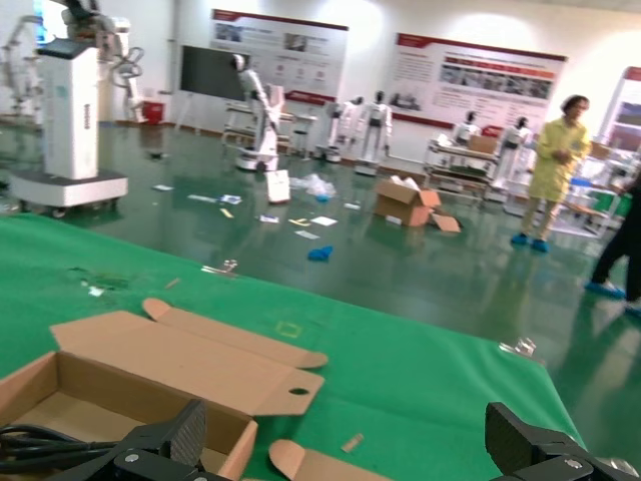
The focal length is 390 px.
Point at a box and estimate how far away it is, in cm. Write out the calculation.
Location: (406, 204)
Endpoints: (377, 198), (430, 210)
Apparent size = √((430 - 377)² + (210 - 198)²) = 54 px
Actual size ≈ 61.5 cm
Depth = focal length × actual size / apparent size = 390 × 61.5 / 54 = 444.2 cm
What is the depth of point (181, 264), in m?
0.817
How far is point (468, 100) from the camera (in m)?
6.062
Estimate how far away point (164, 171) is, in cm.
473.1
